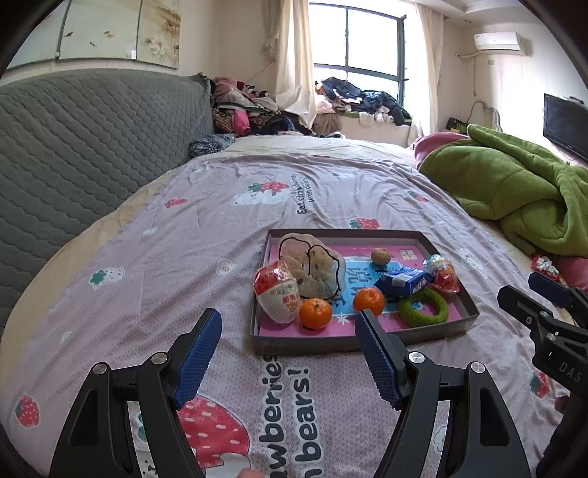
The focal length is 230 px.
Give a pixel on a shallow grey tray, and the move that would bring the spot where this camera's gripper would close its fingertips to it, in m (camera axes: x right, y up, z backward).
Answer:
[323,344], offset (0.035, -0.061, -0.091)

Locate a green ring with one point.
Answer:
[423,311]

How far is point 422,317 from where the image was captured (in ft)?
0.762

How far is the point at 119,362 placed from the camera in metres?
0.191

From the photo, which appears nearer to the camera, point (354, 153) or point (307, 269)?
point (307, 269)

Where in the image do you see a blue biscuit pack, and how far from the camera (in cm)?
(402, 281), 26.7 cm

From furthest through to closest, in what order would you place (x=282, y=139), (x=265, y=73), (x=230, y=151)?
1. (x=265, y=73)
2. (x=282, y=139)
3. (x=230, y=151)

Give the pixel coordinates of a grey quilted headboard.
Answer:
(74, 154)

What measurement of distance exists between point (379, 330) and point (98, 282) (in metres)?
0.423

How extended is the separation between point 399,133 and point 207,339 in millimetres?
3145

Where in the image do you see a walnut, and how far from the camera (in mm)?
(380, 256), 342 mm

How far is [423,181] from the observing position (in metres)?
0.660

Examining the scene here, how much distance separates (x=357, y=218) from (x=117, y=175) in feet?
2.604

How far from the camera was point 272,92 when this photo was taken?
2081mm

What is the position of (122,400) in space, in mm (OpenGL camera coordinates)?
(-66, -58, -56)

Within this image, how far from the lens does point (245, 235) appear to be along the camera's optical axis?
0.421 meters

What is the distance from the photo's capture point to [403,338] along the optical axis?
0.731 feet

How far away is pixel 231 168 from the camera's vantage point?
753mm

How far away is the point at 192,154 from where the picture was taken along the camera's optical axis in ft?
3.671

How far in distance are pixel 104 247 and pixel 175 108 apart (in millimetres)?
996

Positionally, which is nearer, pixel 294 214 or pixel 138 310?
pixel 138 310

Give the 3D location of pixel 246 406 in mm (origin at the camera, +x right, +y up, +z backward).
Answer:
(-42, -147, -178)
